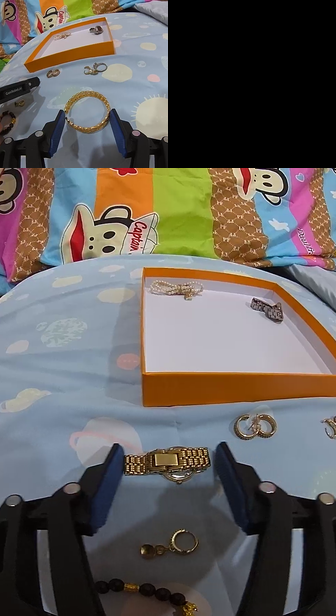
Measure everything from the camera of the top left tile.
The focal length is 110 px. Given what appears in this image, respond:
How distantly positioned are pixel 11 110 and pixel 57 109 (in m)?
0.119

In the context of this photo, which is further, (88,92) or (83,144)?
(88,92)

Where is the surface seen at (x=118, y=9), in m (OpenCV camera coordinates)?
(0.165, -0.365, 0.425)

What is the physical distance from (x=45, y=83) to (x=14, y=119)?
95 millimetres

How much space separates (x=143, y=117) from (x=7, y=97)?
0.167 meters

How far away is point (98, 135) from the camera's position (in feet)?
0.374

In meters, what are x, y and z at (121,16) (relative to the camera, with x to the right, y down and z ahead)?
(0.156, -0.286, 0.378)

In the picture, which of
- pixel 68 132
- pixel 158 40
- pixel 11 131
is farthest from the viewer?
pixel 158 40

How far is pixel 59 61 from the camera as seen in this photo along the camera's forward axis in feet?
0.719

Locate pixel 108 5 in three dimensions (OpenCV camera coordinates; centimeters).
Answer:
(11.8, -38.8, 43.3)

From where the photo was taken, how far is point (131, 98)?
0.424 ft

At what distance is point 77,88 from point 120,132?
0.348 ft

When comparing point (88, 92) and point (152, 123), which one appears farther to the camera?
point (88, 92)

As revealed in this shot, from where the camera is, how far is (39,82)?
211 millimetres

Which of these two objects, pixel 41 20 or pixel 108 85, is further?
pixel 41 20

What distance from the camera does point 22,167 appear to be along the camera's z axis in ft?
0.338

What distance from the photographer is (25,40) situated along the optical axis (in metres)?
0.578

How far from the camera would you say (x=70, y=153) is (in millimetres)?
108

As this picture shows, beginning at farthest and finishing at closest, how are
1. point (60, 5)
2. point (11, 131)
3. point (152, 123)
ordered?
1. point (60, 5)
2. point (11, 131)
3. point (152, 123)

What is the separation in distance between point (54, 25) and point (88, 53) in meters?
0.446

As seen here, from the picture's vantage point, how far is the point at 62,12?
49.6cm

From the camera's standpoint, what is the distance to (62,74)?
8.17 inches

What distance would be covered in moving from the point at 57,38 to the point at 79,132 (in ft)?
1.110
